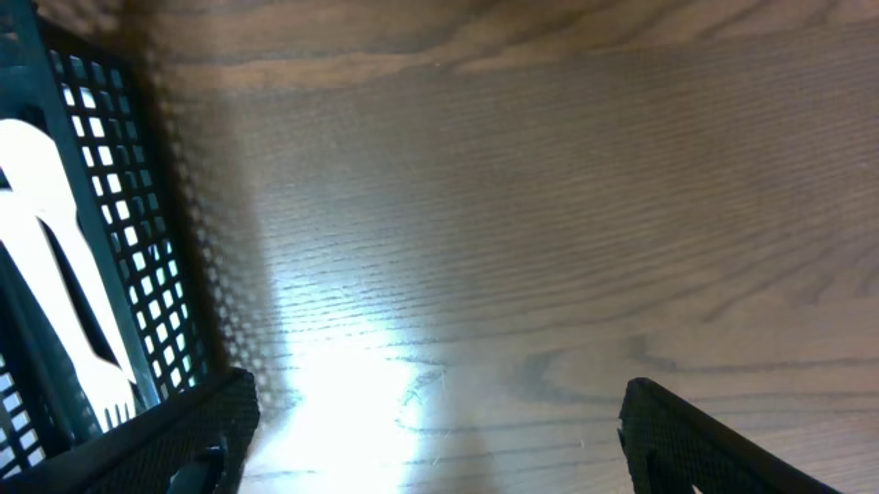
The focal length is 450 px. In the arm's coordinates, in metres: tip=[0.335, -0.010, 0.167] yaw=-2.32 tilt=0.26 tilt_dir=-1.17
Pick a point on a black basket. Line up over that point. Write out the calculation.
Black basket: pixel (69, 89)
Going straight down, the gripper lands at: (405, 246)
Gap right in the image ≈ -0.134 m
Gap up in the image ≈ 0.078 m
Image right, in the arm's axes = (cos(yaw), sin(yaw)) = (cos(-2.32), sin(-2.32)) = (-0.681, -0.732)
Image up, in the arm's axes = (-sin(yaw), cos(yaw)) = (0.732, -0.681)
Move = gap right × image right + gap up × image up = -0.134 × (-0.681, -0.732) + 0.078 × (0.732, -0.681) = (0.148, 0.045) m
Target = tip + move = (0.335, -0.010) + (0.148, 0.045) = (0.483, 0.035) m
Distance to move = √(0.148² + 0.045²) = 0.155 m
Lined up to begin with (within 0.02 m)? 0.155 ≥ 0.02, so no
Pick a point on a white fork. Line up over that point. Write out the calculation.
White fork: pixel (105, 384)
Going straight down, the gripper lands at: (405, 246)
Gap right in the image ≈ -0.178 m
Gap up in the image ≈ -0.080 m
Image right, in the arm's axes = (cos(yaw), sin(yaw)) = (cos(-2.32), sin(-2.32)) = (-0.681, -0.732)
Image up, in the arm's axes = (-sin(yaw), cos(yaw)) = (0.732, -0.681)
Move = gap right × image right + gap up × image up = -0.178 × (-0.681, -0.732) + (-0.080) × (0.732, -0.681) = (0.063, 0.185) m
Target = tip + move = (0.335, -0.010) + (0.063, 0.185) = (0.398, 0.175) m
Distance to move = √(0.063² + 0.185²) = 0.195 m
Lined up to begin with (within 0.02 m)? 0.195 ≥ 0.02, so no
